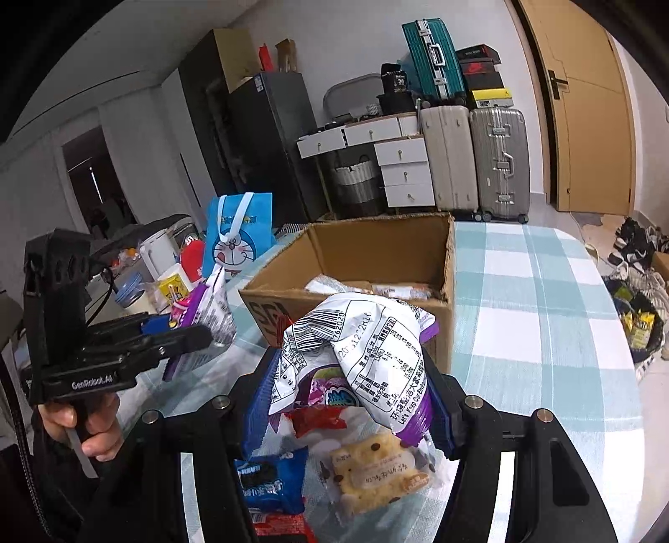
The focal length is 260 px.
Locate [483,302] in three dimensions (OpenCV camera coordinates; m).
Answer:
(0.190, 0.019, 0.318)

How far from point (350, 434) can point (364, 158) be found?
7.474ft

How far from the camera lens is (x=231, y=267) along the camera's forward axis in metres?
0.743

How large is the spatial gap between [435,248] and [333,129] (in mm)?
1945

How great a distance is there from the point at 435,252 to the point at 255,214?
560 mm

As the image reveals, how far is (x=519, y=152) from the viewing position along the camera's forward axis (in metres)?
1.223

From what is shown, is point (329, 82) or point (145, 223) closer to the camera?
point (329, 82)

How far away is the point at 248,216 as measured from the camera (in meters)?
0.696

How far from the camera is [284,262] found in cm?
33.7

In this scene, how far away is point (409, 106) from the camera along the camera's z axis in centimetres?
150.7

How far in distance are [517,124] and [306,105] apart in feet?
6.274

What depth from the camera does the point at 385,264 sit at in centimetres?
37.8

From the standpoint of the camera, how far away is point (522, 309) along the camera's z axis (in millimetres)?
284

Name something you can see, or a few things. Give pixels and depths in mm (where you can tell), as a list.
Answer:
- open cardboard box (368, 237): 362 mm
- clear-wrapped chocolate-chip biscuit (376, 476)
- blue cookie pack (268, 480): 160 mm
- red packet (318, 420): 202 mm

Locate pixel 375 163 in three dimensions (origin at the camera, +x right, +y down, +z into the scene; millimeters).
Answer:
(255, -1091, 2035)

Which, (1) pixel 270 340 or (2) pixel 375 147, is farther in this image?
(2) pixel 375 147

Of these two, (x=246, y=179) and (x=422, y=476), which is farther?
(x=246, y=179)

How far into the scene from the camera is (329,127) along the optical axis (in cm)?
193.4
